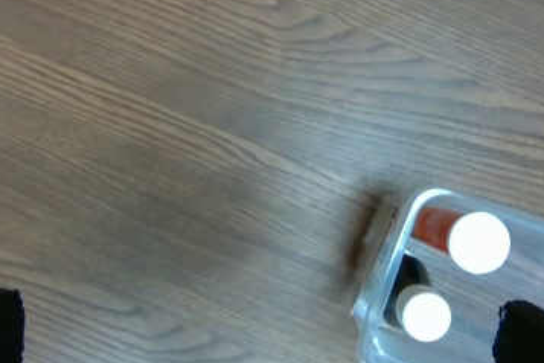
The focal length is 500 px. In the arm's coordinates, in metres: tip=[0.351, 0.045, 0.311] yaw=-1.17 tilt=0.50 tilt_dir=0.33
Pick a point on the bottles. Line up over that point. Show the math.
Bottles: at (480, 241)
Spot straight below the gripper: (242, 199)
Offset right in the image: about 0.133 m
Offset up in the image: about -0.013 m
Image right, in the arm's axes = (cos(yaw), sin(yaw)) = (cos(-1.17), sin(-1.17)) = (0.390, -0.921)
Image up, in the arm's axes = (-sin(yaw), cos(yaw)) = (0.921, 0.390)
Move = offset right * image right + offset up * image up = 0.133 * (0.390, -0.921) + (-0.013) * (0.921, 0.390) = (0.040, -0.128) m
New position = tip + move = (0.351, 0.045) + (0.040, -0.128) = (0.391, -0.083) m
Distance to move = sqrt(0.040^2 + (-0.128)^2) = 0.134 m
Already lined up (within 0.02 m)? 0.134 >= 0.02, so no
